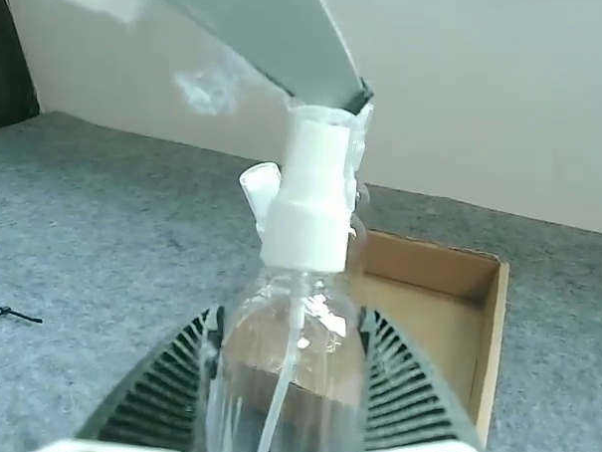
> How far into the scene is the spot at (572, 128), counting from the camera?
Depth: 38.9 centimetres.
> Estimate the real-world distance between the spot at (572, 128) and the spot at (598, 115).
I'd say 2.1 centimetres.
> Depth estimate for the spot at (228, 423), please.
Depth: 10.6 centimetres.
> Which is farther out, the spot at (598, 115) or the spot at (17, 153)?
The spot at (17, 153), by depth.
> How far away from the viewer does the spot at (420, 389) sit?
8.8 centimetres, roughly.
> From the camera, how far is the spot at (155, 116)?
60.6 centimetres or so.
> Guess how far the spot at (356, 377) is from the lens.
The spot at (356, 377) sits about 11.1 centimetres away.
